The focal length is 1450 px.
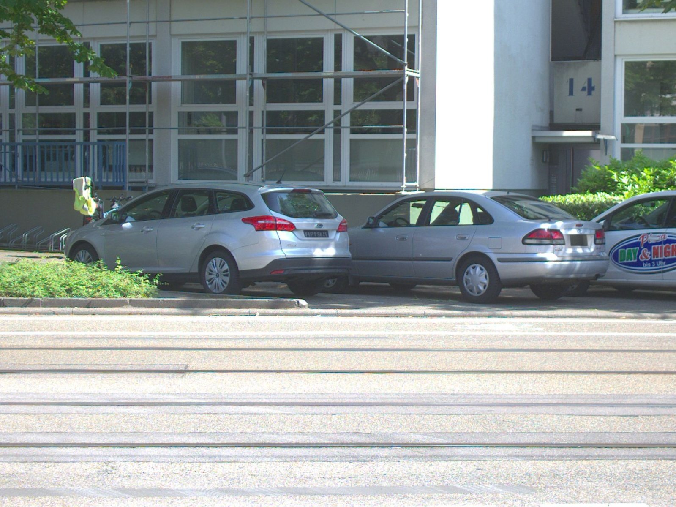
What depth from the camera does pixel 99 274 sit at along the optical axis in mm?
17301

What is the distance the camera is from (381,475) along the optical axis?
7545 millimetres

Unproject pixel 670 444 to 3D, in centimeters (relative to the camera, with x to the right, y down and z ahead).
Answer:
(193, 110, 843)

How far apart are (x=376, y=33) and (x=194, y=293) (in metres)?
10.2

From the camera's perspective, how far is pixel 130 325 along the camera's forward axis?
49.6 ft

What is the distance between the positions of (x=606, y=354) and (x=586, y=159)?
21.0 meters

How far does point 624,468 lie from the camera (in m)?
7.75

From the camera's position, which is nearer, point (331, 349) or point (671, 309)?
point (331, 349)

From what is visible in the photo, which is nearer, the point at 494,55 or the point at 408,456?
the point at 408,456

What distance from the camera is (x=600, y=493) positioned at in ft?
23.8

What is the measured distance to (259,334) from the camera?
14.2 metres

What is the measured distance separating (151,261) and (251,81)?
9.39 m

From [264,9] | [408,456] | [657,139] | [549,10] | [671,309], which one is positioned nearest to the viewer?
[408,456]

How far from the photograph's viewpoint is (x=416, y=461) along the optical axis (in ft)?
25.9

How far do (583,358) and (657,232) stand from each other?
7.11 metres

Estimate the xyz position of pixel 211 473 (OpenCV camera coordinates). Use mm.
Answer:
(-666, 1151, 7605)

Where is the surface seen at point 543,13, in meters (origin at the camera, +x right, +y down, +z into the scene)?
(4.49, -5.22, 31.72)

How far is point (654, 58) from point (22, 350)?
72.2 ft

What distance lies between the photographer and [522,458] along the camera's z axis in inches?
315

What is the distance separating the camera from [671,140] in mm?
34749

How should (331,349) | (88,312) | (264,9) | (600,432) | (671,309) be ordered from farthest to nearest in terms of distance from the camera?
(264,9) → (671,309) → (88,312) → (331,349) → (600,432)

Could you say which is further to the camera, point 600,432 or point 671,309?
point 671,309

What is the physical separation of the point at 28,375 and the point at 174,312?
5428mm
